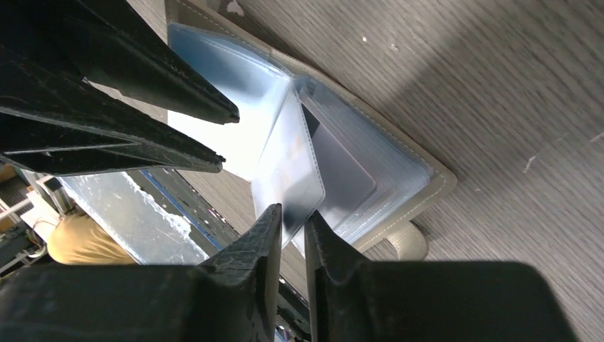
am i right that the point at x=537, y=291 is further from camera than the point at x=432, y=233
No
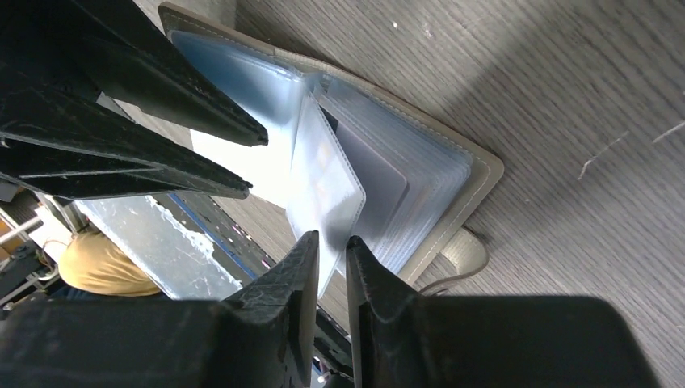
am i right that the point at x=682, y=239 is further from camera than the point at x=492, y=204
No
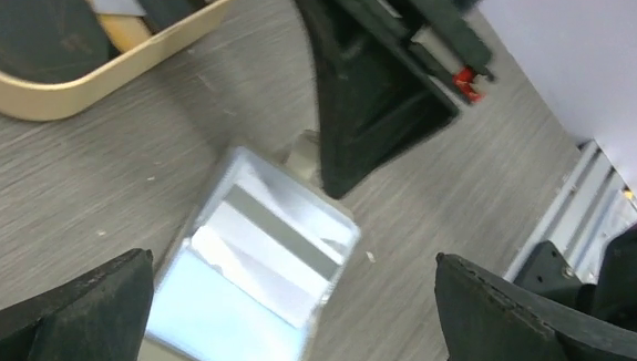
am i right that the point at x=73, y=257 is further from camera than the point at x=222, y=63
No
